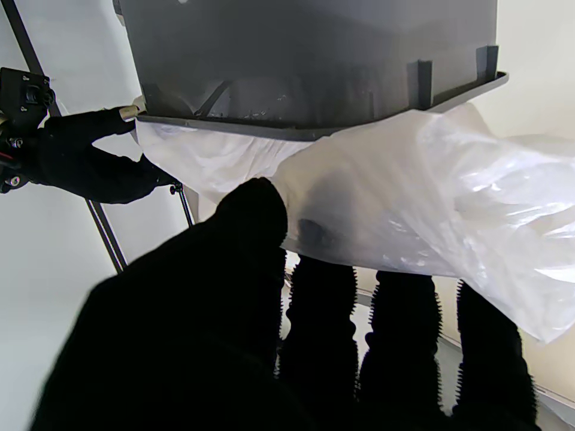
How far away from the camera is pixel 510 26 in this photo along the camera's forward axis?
0.348 metres

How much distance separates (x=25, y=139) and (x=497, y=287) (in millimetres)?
368

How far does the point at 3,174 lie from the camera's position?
0.286m

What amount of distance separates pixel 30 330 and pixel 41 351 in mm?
95

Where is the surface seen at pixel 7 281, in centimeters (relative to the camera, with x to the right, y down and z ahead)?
(-85.6, 20.0, 96.9)

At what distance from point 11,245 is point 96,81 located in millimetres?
612

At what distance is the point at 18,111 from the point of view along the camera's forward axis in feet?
0.919

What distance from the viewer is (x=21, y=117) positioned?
0.932 ft

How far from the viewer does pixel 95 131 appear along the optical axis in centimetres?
26.5

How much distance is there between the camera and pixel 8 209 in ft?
3.069

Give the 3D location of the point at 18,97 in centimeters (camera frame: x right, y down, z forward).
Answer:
(-23.5, -10.3, 27.8)

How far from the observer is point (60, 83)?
3.499 ft

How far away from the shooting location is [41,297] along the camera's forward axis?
3.486 ft

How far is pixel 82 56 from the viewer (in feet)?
3.559

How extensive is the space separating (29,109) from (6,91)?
0.020 m

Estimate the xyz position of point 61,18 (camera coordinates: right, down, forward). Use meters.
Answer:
(-0.714, -0.620, 1.012)

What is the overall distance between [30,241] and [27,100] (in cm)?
93.8

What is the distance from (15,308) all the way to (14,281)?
9.0cm
